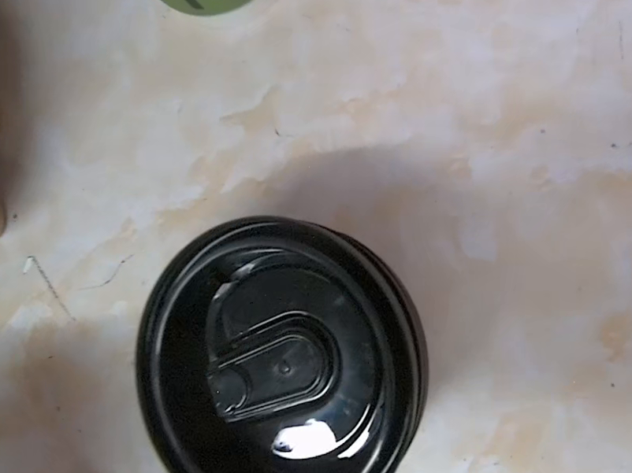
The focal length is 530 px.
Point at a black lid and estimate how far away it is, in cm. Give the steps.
Position in the image: (282, 349)
Opposite edges: (140, 325), (415, 428)
Apparent size = √((415 − 140)² + (428 − 325)²) = 294 px
Physical size ≈ 9.4 cm
Depth = focal length × physical size / apparent size = 530 × 9.4 / 294 = 16.9 cm
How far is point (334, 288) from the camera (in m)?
0.183
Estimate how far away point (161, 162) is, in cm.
22.5
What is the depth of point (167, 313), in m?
0.174
